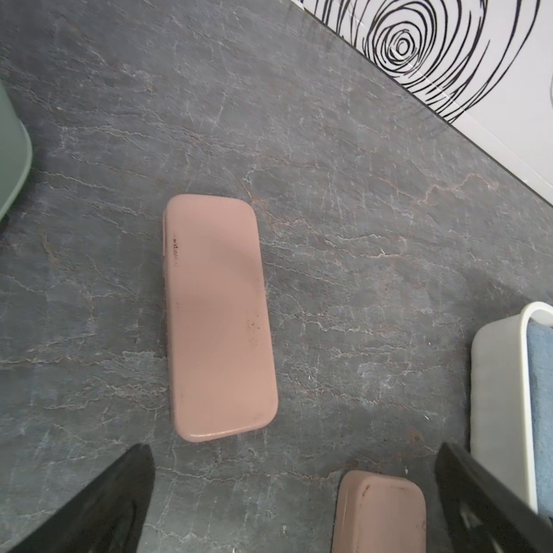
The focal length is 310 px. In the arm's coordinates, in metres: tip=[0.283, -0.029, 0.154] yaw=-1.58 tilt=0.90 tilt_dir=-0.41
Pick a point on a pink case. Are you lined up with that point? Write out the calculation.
Pink case: at (221, 361)
Where the gripper would land, going straight down: (213, 424)
Offset right in the image ≈ 0.002 m
Offset up in the image ≈ 0.037 m
Image right, in the arm's axes = (cos(yaw), sin(yaw)) = (cos(-1.58), sin(-1.58)) = (-0.009, -1.000)
Image up, in the arm's axes = (-sin(yaw), cos(yaw)) = (1.000, -0.009)
Move = offset right × image right + offset up × image up = 0.002 × (-0.009, -1.000) + 0.037 × (1.000, -0.009) = (0.037, -0.002) m
Goal = tip + move = (0.283, -0.029) + (0.037, -0.002) = (0.320, -0.031) m
Distance to move = √(0.037² + (-0.002)²) = 0.037 m
Lined up (within 0.02 m)? 0.037 ≥ 0.02, so no
